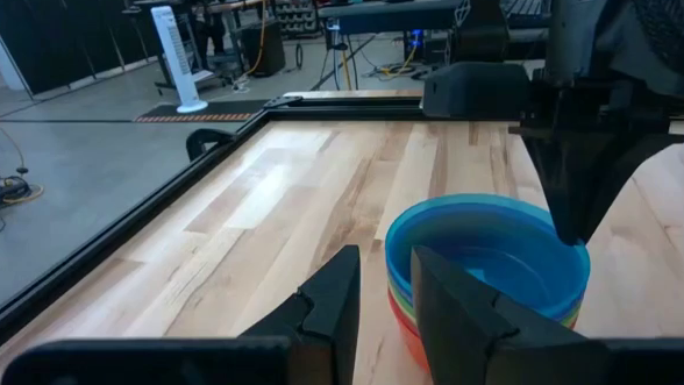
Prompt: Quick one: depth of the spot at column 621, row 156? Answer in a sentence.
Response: The estimated depth of the spot at column 621, row 156 from the camera is 18.6 cm.

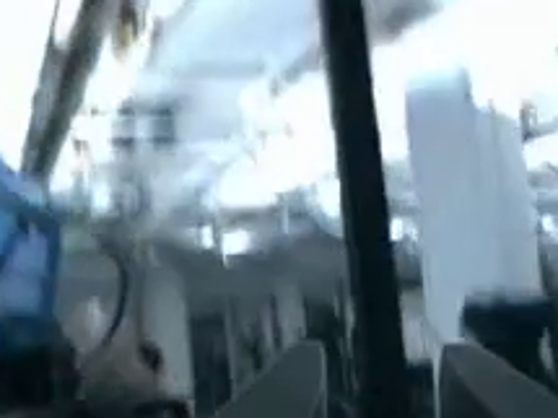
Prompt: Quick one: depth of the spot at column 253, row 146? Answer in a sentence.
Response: The estimated depth of the spot at column 253, row 146 from the camera is 444.0 cm.

